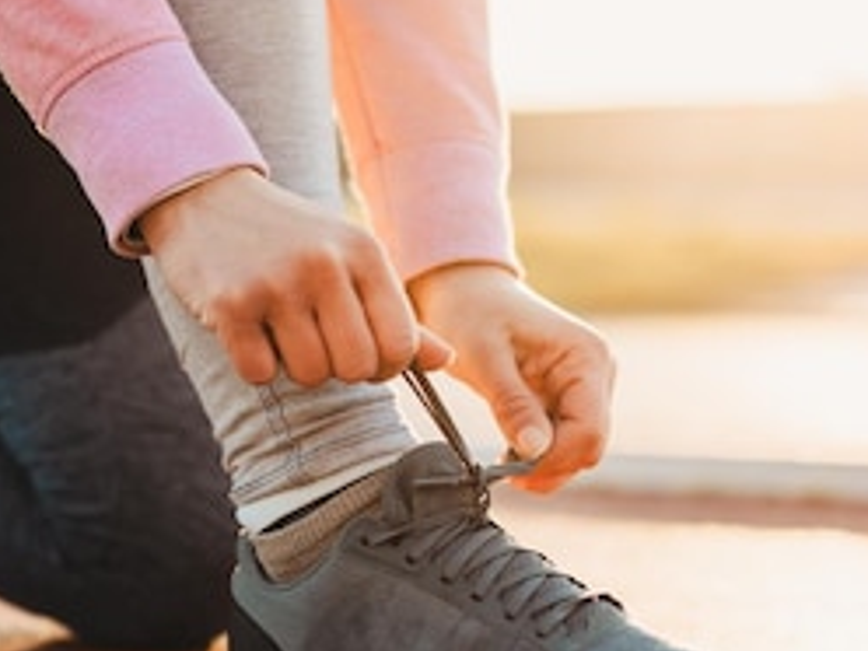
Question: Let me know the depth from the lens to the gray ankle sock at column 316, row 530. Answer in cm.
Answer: 135

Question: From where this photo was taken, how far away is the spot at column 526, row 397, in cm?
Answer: 138

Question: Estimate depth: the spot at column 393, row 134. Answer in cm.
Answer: 151

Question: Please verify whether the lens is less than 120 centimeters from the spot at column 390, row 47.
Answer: no

